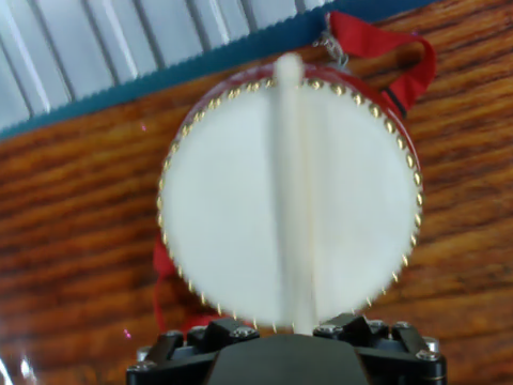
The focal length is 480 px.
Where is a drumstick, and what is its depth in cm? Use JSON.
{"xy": [291, 143], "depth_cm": 28.3}
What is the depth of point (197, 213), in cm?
29.7
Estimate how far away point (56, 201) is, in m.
0.420
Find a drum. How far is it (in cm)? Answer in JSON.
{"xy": [291, 197], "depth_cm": 29.1}
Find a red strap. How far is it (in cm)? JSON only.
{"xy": [367, 42], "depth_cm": 35.0}
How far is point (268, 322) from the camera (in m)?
0.318
